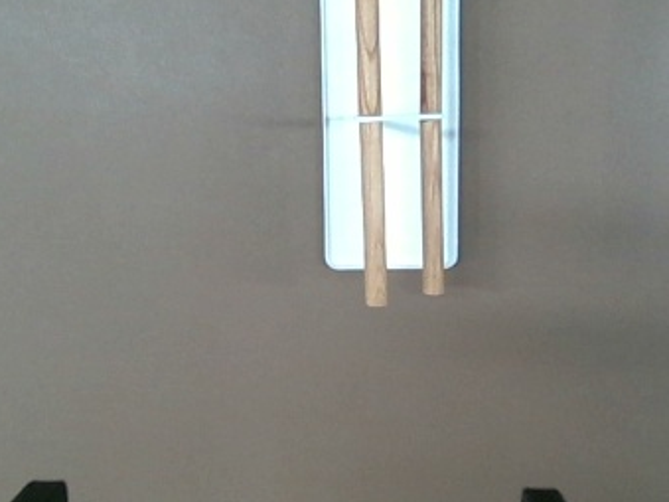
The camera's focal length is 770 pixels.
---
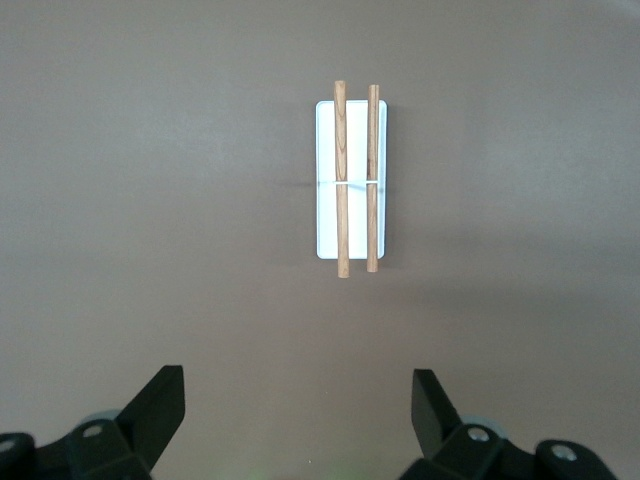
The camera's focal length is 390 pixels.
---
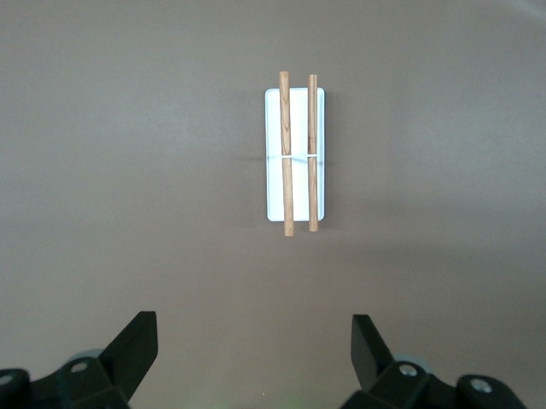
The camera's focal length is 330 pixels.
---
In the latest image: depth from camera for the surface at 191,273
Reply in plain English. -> Around 25.0 inches.
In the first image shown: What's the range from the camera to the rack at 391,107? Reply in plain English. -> Somewhere near 20.7 inches.
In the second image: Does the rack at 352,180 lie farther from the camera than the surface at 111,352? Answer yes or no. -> no
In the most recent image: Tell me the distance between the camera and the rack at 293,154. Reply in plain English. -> 21.2 inches or so.
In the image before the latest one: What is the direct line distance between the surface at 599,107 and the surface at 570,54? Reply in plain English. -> Best guess: 3.4 inches.
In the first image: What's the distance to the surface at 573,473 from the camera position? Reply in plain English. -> Estimated at 24.6 inches.
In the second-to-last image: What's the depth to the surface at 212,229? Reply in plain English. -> 23.9 inches or so.
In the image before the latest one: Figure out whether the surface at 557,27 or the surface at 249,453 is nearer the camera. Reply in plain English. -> The surface at 557,27, by the look of it.
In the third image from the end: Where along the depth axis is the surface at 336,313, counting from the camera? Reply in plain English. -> The surface at 336,313 sits about 24.2 inches away.
